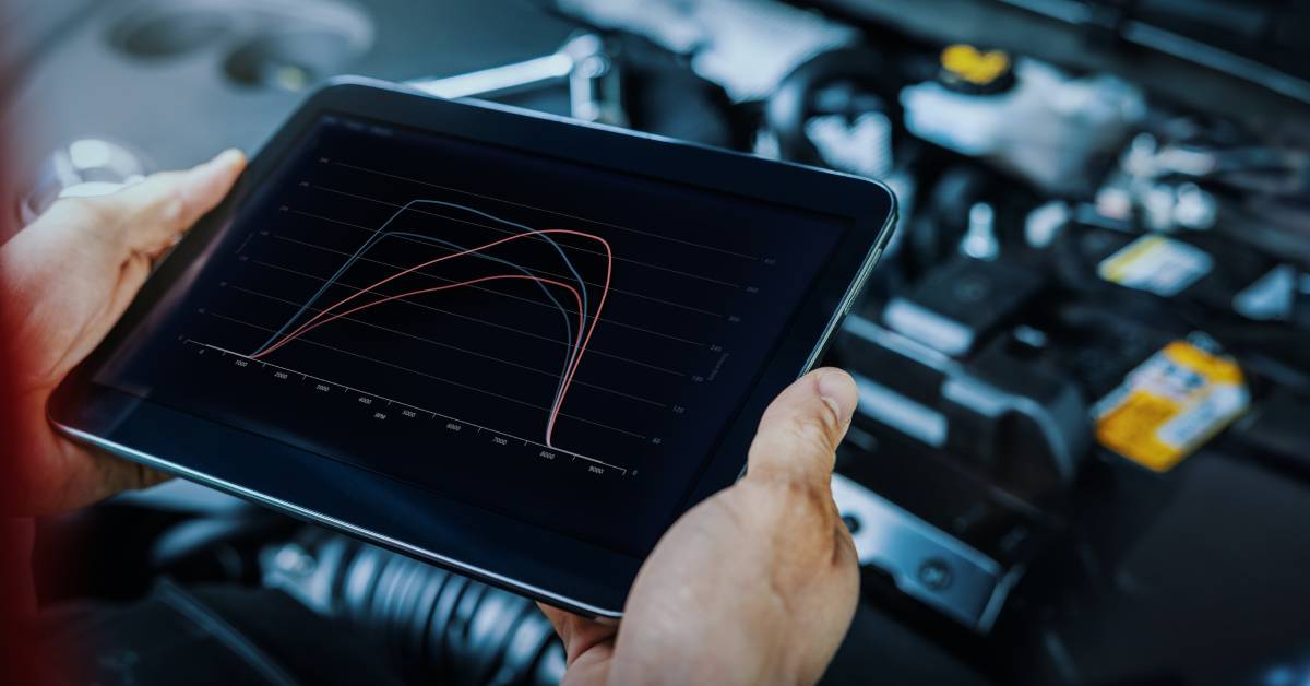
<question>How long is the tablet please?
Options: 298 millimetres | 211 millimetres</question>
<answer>298 millimetres</answer>
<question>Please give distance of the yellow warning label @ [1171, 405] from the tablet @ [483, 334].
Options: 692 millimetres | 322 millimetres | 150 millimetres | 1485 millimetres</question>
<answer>322 millimetres</answer>
